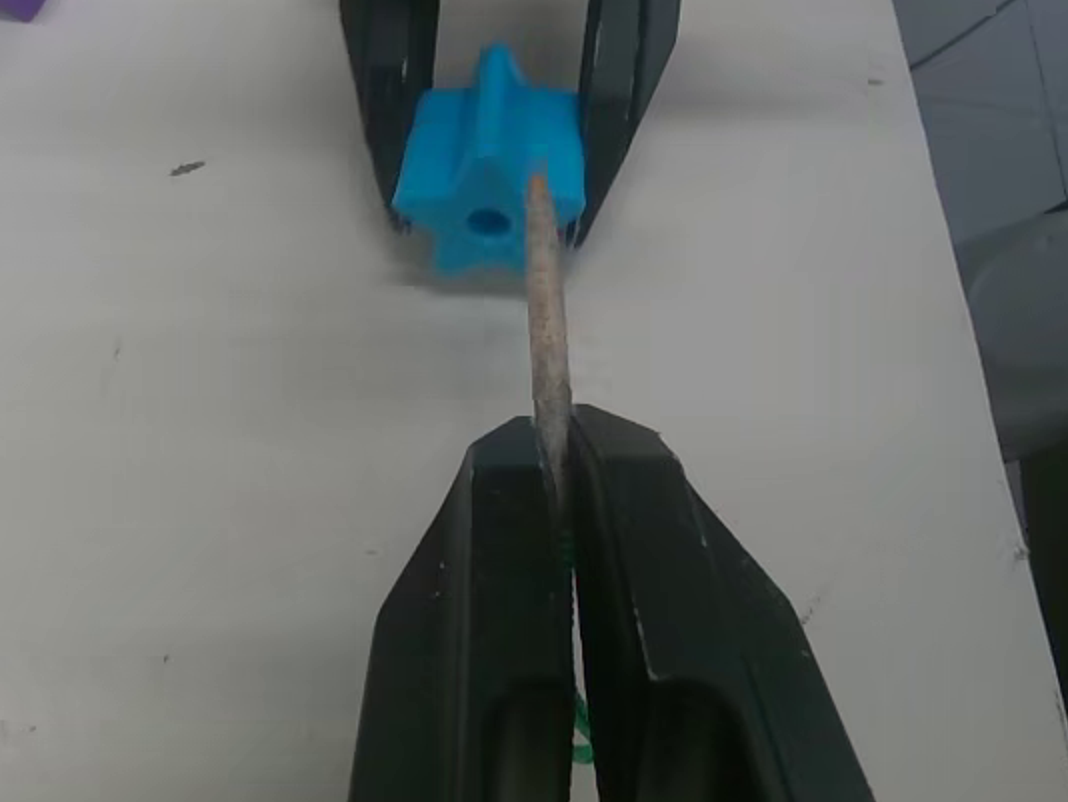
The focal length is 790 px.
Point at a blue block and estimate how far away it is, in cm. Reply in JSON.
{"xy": [481, 139], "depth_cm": 13.4}
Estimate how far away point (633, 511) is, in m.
0.071
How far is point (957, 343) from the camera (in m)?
0.154
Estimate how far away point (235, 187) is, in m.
0.175
